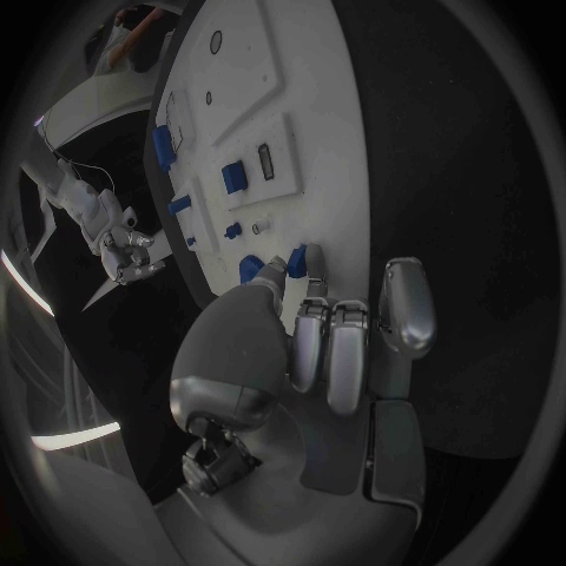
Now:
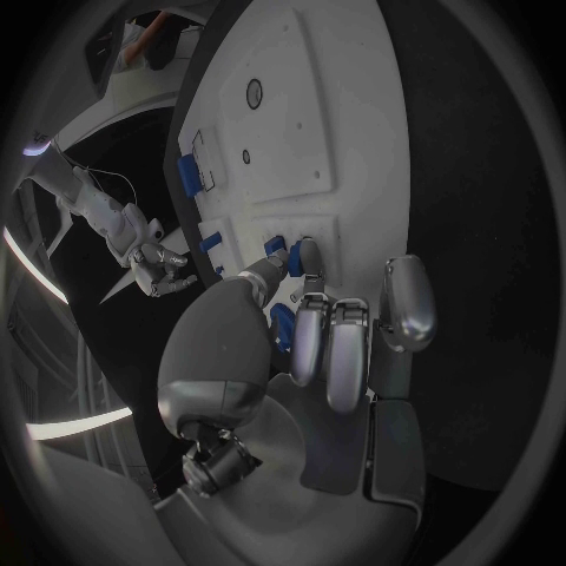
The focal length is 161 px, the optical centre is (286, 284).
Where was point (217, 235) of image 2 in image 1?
[186, 198]
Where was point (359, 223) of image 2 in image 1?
[309, 111]
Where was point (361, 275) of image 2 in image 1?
[320, 168]
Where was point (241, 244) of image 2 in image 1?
[208, 201]
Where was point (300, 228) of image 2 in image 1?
[254, 139]
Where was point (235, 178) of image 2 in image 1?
[201, 130]
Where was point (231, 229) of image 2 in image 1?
[199, 186]
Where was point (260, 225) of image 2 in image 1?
[221, 161]
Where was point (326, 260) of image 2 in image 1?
[281, 160]
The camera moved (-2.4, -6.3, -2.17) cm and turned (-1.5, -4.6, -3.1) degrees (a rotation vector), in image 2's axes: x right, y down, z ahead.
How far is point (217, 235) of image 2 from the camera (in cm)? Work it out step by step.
Match in image 1: (186, 198)
Lens distortion: too large to triangulate
Estimated depth ≈ 25.2 cm
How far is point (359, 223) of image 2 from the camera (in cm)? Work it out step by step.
Match in image 1: (309, 111)
Lens distortion: too large to triangulate
Estimated depth ≈ 10.5 cm
